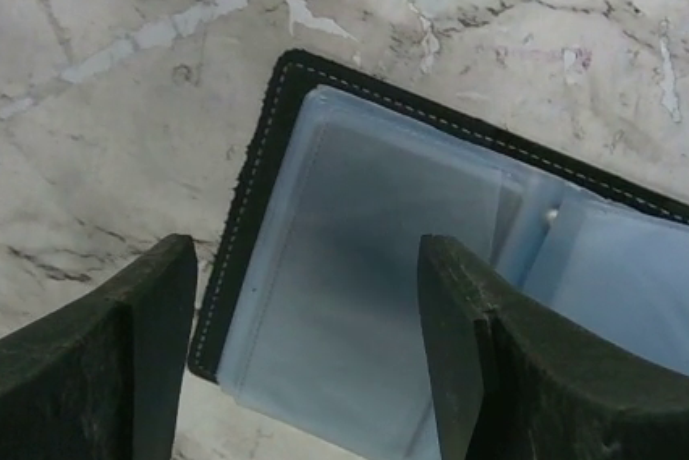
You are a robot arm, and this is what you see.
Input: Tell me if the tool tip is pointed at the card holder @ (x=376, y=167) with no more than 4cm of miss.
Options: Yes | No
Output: Yes
